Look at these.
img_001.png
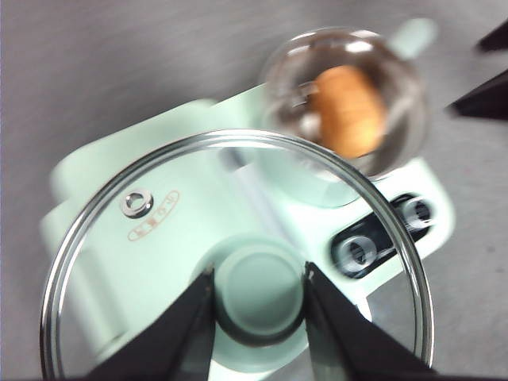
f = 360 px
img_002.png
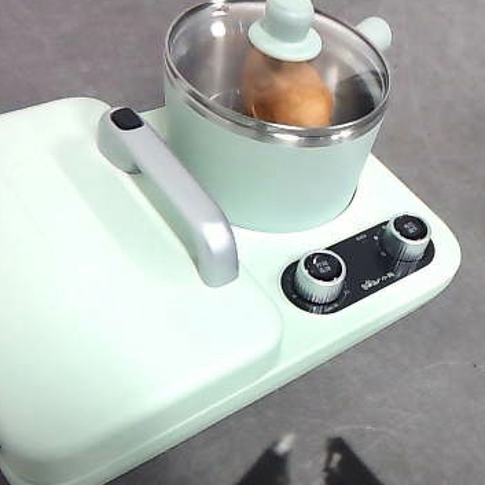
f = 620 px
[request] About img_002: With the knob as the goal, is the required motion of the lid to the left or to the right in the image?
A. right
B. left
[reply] A. right
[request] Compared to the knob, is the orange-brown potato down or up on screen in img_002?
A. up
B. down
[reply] A. up
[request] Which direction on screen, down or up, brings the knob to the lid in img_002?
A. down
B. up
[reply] B. up
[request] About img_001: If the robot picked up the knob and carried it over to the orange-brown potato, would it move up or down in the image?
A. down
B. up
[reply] B. up
